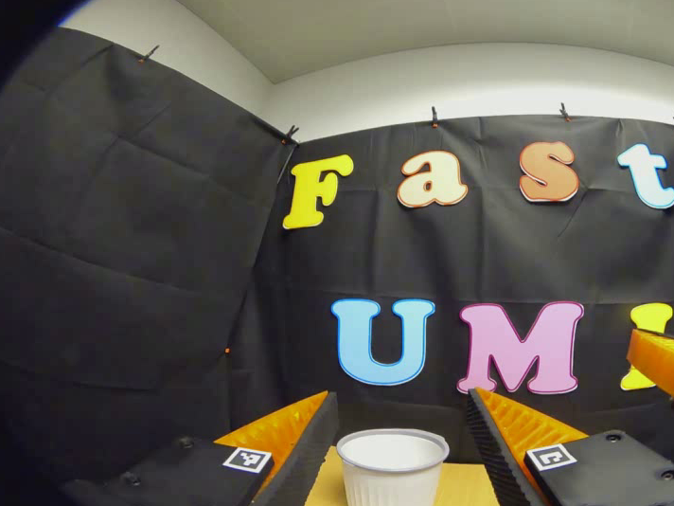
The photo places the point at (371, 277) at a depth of thirty-five inches.
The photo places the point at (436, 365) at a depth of twenty-nine inches.
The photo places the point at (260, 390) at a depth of thirty-six inches.
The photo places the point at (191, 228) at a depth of thirty-two inches.
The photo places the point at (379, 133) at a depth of forty-one inches.
